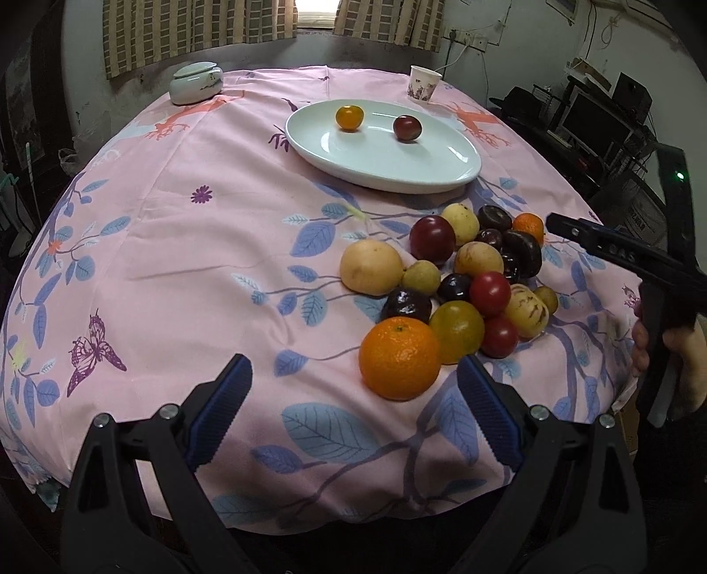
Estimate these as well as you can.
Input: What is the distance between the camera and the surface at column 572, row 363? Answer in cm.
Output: 15.9 cm
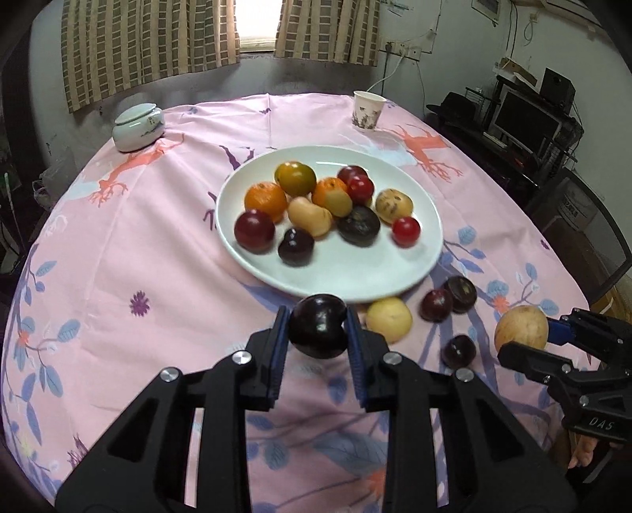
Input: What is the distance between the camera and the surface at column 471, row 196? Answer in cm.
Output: 34.9 cm
